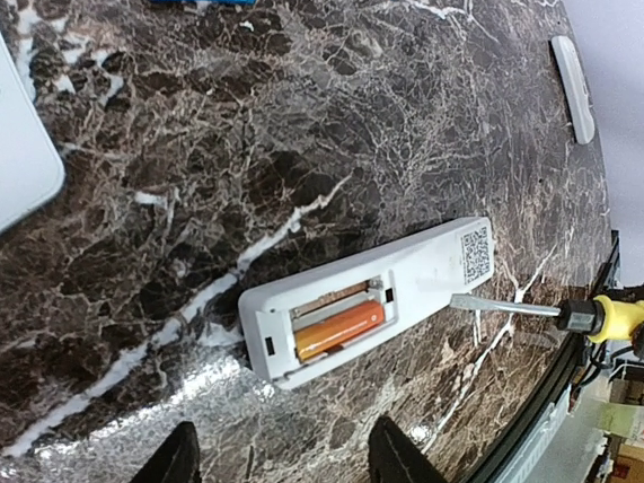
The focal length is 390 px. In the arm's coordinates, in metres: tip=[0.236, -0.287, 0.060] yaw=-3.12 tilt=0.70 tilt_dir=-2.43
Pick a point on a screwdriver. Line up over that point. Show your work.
Screwdriver: at (603, 318)
Spot straight below the gripper: (212, 381)
Error right in the image ≈ 0.115 m
Error up in the image ≈ 0.019 m
Image right, in the arm's axes = (cos(yaw), sin(yaw)) = (cos(-3.12), sin(-3.12)) = (-1.000, -0.022)
Image up, in the arm's axes = (-sin(yaw), cos(yaw)) = (0.022, -1.000)
Move = error right · image right + error up · image up = 0.115 · (-1.000, -0.022) + 0.019 · (0.022, -1.000) = (-0.115, -0.022) m
Goal = tip + move = (0.236, -0.287) + (-0.115, -0.022) = (0.121, -0.309) m
Distance to move = √((-0.115)² + (-0.022)²) = 0.117 m
Already lined up (within 0.02 m)? 0.117 ≥ 0.02, so no
